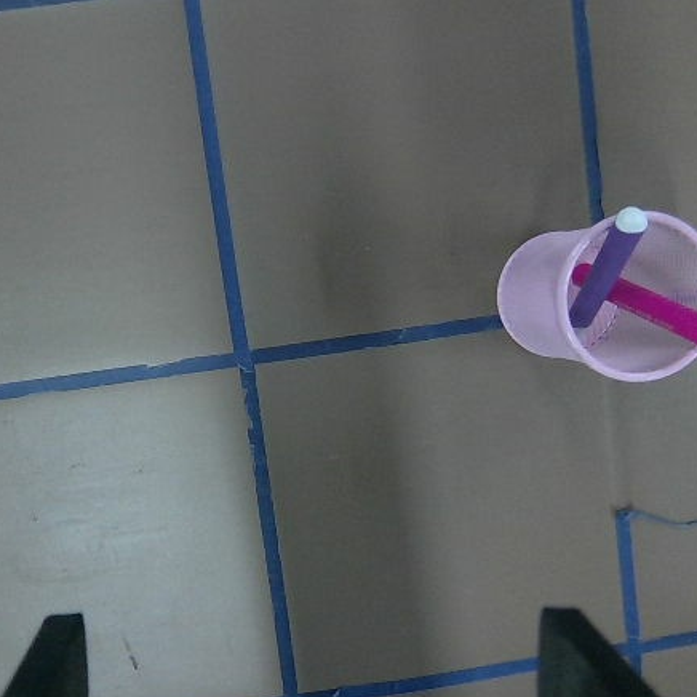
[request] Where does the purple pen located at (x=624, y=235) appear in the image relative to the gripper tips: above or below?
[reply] above
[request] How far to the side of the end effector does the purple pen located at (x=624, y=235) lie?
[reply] right: 17.3 cm
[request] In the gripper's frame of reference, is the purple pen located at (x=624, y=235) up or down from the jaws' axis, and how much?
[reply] up: 9.5 cm
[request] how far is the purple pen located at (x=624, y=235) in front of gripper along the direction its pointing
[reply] around 22.5 cm
